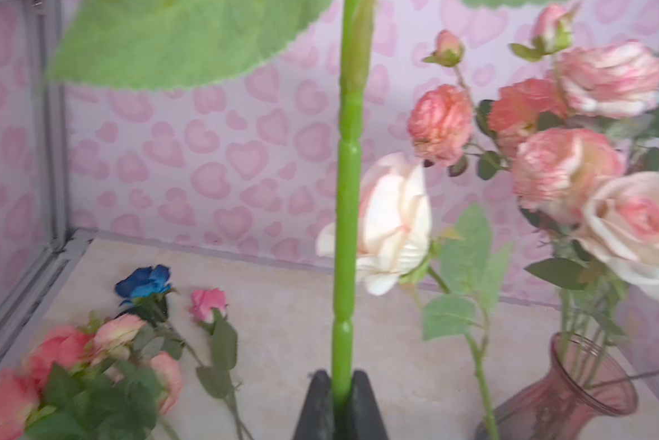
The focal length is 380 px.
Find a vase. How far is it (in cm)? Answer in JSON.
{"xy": [543, 417], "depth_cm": 46.3}
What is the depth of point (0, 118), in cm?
49.0
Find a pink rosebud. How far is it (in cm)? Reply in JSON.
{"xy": [443, 115], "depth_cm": 35.6}
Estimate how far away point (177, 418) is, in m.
0.471
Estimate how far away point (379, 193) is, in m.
0.210
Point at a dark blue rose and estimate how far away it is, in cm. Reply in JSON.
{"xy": [148, 281], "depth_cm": 55.4}
